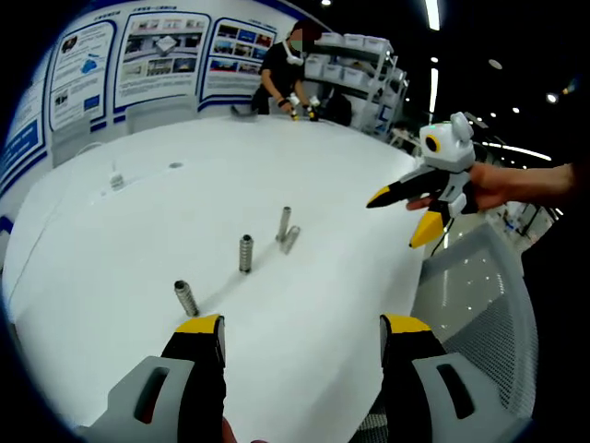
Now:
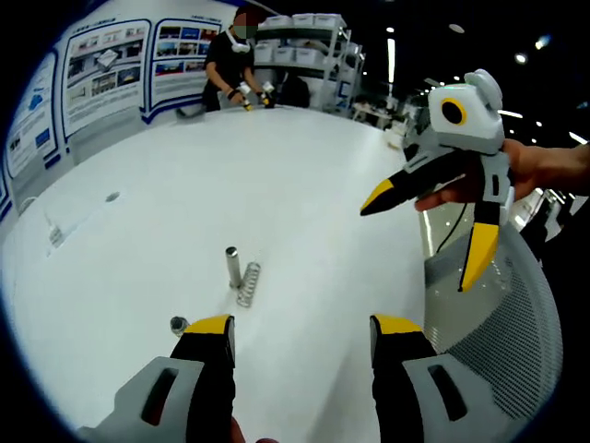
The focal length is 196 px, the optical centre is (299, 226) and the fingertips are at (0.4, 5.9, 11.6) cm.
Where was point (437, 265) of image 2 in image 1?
[431, 266]
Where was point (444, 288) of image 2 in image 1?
[435, 285]
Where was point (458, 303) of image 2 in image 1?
[449, 302]
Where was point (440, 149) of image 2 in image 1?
[426, 168]
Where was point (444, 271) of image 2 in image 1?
[437, 271]
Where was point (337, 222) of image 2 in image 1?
[352, 226]
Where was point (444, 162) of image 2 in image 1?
[428, 177]
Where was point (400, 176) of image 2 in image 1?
[396, 185]
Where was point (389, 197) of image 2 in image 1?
[386, 198]
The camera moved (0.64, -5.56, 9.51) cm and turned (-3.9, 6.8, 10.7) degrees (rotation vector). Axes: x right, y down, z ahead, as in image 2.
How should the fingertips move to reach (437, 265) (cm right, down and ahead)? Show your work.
Match in image 1: (431, 266)
Lens distortion: too large to triangulate
Depth by eye ≈ 26.1 cm
Right of the camera ≈ 22.9 cm
Down from the camera ≈ 6.4 cm
From the fingertips = (right, down, depth) - fingertips = (22.9, 6.4, 26.1) - (0.4, 5.9, 11.6) = (22.5, 0.5, 14.5) cm
Between the fingers? no
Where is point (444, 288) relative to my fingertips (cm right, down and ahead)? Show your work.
Match in image 1: (435, 285)
Lens distortion: too large to triangulate
Depth by eye ≈ 23.1 cm
Right of the camera ≈ 22.6 cm
Down from the camera ≈ 9.6 cm
From the fingertips = (right, down, depth) - fingertips = (22.6, 9.6, 23.1) - (0.4, 5.9, 11.6) = (22.2, 3.7, 11.5) cm
Between the fingers? no
